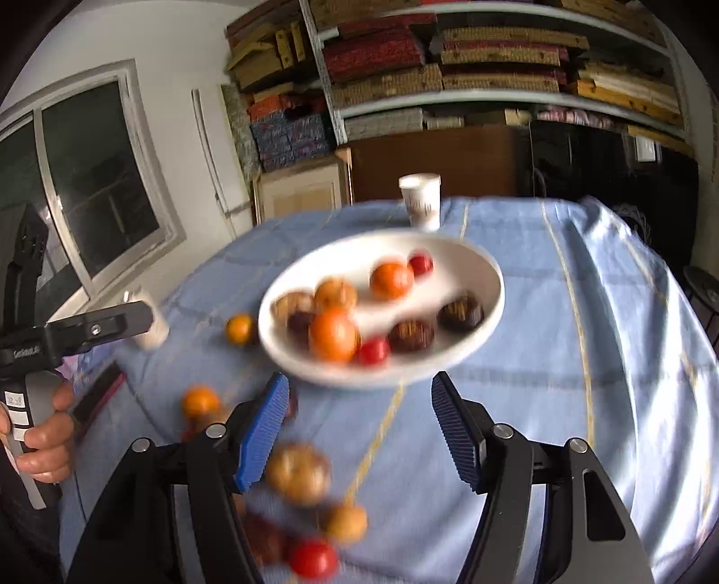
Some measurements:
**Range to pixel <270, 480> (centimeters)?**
14.3

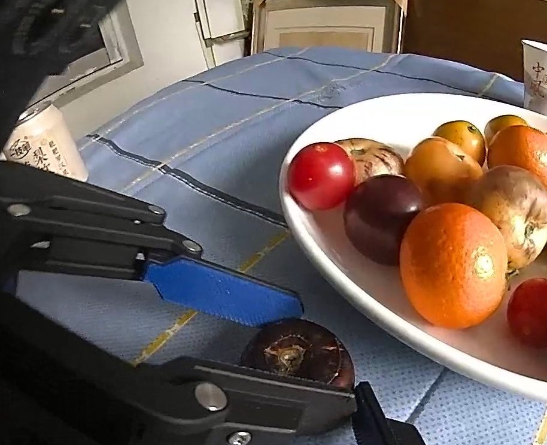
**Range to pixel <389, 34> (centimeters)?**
108.4

